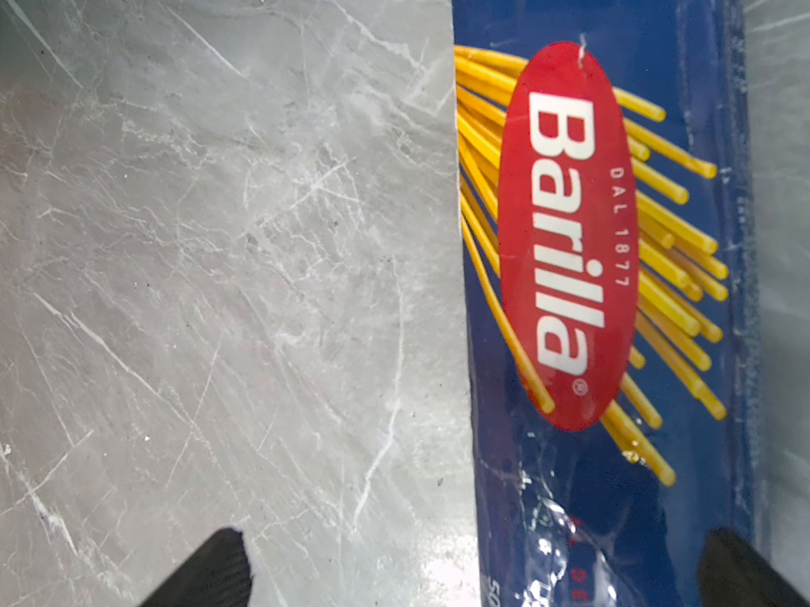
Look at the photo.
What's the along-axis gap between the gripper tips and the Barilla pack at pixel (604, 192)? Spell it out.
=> Five centimetres
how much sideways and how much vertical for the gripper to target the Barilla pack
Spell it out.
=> Three centimetres to the right, five centimetres up
